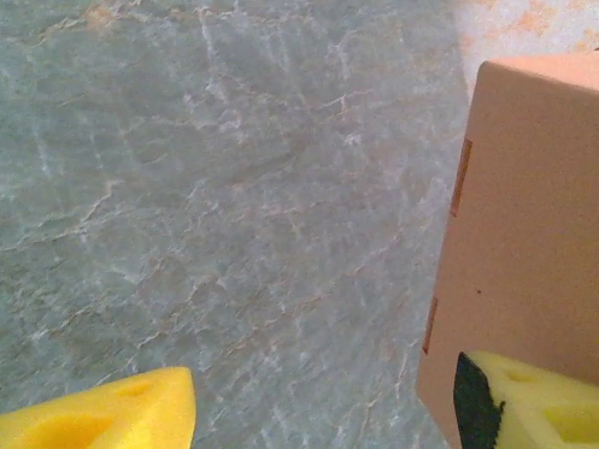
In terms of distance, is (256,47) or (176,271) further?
(256,47)

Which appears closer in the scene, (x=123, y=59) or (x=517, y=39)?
(x=123, y=59)

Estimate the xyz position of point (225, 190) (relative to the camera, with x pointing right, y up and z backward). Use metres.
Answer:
(-0.038, 0.018, -0.245)

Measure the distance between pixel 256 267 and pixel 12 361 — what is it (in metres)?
0.122

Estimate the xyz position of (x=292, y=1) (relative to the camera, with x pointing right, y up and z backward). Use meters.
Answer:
(-0.005, 0.154, -0.320)

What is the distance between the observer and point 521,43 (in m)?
0.695

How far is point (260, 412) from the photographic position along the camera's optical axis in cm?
24.3

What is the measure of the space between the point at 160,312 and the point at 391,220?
0.237 m

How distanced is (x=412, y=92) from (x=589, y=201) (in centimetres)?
42.3

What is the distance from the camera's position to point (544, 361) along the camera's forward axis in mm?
97

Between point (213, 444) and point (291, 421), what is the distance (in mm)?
55

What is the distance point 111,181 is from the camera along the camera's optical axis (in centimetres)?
19.4

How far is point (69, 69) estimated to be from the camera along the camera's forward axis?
18.5 cm

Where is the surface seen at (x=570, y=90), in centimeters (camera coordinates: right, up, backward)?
(4.9, 2.4, -8.3)

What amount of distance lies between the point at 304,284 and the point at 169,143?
11.8 cm

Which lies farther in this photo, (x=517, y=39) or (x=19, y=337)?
(x=517, y=39)

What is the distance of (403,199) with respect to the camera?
419 millimetres

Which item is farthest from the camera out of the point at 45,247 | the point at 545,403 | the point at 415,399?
the point at 415,399

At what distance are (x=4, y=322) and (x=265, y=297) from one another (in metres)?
0.128

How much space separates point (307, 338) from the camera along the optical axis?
0.283 meters

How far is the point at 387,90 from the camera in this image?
427 millimetres

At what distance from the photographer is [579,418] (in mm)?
70

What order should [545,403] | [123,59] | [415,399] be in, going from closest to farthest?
[545,403] → [123,59] → [415,399]
